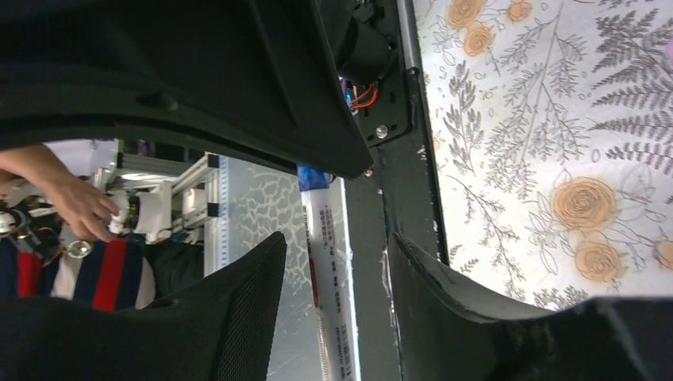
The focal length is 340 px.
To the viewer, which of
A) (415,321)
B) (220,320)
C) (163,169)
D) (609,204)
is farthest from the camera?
(163,169)

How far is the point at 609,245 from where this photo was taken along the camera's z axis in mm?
234

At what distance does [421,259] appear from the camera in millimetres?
106

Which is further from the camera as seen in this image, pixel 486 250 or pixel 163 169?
pixel 163 169

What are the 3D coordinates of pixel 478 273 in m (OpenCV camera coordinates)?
(0.122, 0.069, 0.300)

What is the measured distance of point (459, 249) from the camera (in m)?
0.315

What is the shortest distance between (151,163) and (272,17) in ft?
7.102

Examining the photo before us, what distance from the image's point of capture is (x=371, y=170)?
1.307 feet

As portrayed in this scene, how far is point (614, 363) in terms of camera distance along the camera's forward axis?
3.1 cm

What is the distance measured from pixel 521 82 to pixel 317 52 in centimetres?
23.4

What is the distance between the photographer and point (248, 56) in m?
0.110

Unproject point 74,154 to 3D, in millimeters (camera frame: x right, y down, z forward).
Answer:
(-2030, -306, 2595)

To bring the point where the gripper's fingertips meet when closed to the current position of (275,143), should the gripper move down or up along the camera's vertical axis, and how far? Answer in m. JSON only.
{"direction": "up", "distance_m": 0.035}

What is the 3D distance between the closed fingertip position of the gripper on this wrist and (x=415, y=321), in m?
0.061

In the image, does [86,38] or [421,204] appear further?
[421,204]

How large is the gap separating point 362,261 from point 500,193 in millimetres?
173

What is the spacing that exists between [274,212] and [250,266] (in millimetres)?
462

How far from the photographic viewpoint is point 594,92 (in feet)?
0.815

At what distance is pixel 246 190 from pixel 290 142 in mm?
542

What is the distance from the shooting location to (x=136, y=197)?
2.909 feet

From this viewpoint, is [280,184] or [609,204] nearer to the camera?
[609,204]

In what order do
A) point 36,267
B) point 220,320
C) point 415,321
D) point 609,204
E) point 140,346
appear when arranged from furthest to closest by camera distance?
1. point 36,267
2. point 609,204
3. point 415,321
4. point 220,320
5. point 140,346

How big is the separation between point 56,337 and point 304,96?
10.3 cm

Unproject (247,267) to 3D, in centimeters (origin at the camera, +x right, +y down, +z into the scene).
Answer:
(-2.7, 2.1, 9.9)

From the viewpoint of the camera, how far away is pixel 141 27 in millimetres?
88

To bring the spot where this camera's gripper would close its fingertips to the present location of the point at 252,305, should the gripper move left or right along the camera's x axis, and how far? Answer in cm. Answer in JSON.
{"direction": "left", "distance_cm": 2.2}

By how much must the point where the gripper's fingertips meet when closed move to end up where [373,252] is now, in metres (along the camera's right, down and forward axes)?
(0.039, 0.047, 0.239)
